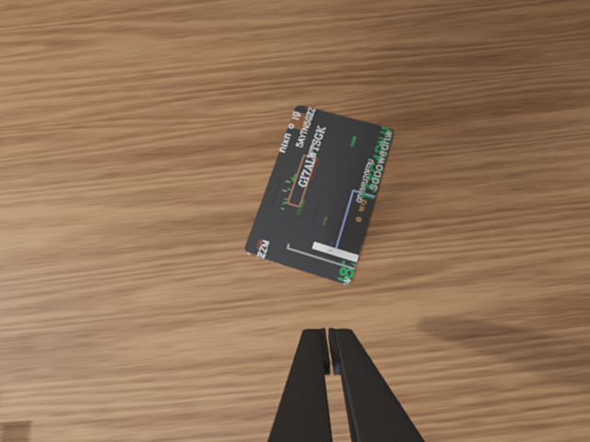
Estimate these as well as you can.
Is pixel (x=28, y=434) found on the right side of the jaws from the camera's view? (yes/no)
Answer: No
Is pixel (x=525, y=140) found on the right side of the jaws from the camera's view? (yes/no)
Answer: Yes
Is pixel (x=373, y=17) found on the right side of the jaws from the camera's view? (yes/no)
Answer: Yes
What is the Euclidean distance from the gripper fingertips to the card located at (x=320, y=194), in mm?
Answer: About 73 mm
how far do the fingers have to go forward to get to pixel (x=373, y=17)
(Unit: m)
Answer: About 0.113 m
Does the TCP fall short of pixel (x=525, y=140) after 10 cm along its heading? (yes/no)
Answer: No
